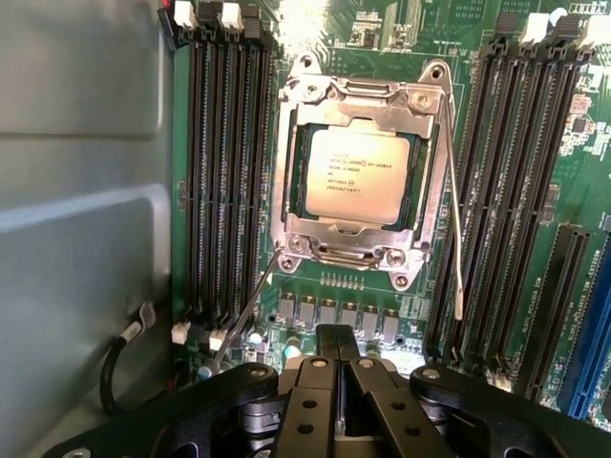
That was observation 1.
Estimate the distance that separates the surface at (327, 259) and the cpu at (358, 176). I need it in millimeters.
42mm
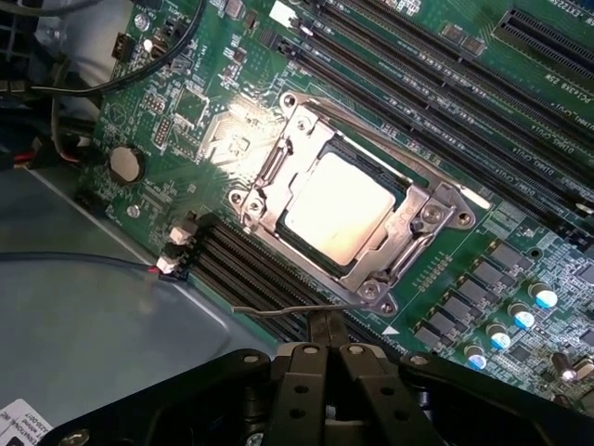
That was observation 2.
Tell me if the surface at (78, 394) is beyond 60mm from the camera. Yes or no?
yes
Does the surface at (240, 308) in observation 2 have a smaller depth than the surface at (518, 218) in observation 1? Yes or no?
no
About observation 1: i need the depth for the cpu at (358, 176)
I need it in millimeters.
165mm
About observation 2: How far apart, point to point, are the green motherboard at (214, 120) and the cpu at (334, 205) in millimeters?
76mm
